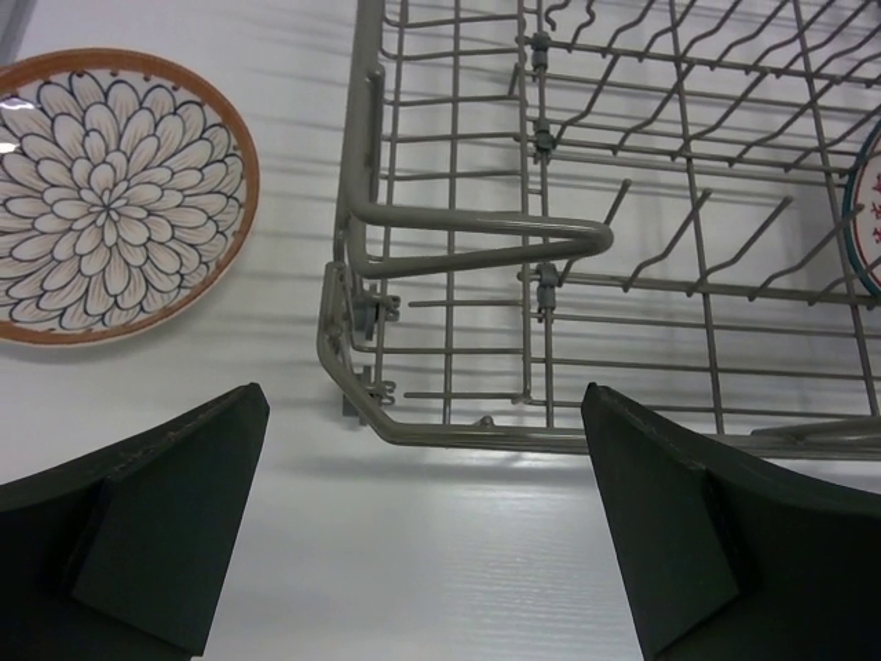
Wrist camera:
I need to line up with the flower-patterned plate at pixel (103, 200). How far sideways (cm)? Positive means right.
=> -21.8
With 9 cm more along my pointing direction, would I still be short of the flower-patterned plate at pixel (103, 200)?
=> yep
